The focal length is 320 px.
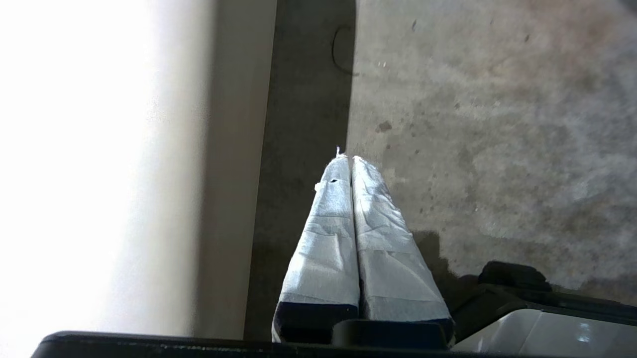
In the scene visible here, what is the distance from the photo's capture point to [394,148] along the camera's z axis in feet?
1.965

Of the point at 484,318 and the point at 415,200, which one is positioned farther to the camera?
the point at 415,200

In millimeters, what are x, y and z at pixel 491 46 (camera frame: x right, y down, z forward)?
(320, -258, 588)

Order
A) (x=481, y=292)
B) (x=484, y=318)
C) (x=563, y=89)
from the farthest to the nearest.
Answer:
(x=563, y=89)
(x=481, y=292)
(x=484, y=318)

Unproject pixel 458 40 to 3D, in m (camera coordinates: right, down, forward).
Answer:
(0.257, -0.268, 0.588)

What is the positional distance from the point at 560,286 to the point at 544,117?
0.320 m

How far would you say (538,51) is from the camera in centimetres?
58.8

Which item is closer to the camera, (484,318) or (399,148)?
(484,318)

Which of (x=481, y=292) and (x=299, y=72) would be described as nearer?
(x=481, y=292)

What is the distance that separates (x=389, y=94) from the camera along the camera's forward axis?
59.4cm

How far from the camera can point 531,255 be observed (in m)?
0.606

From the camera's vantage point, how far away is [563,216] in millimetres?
601

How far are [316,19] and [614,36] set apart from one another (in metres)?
0.543

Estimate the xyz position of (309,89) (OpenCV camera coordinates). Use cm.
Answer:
(-1.5, -17.8, 59.5)

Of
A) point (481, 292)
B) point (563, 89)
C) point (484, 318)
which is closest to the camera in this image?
point (484, 318)

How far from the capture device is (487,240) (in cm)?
60.6

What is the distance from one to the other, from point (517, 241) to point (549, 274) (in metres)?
0.088

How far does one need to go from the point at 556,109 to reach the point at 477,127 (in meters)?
0.151

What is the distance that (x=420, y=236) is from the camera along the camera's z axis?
60.7cm

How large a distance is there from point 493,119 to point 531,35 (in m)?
0.168

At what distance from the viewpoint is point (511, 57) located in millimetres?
589

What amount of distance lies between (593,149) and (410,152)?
0.341 metres

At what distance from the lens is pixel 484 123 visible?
1.952 ft
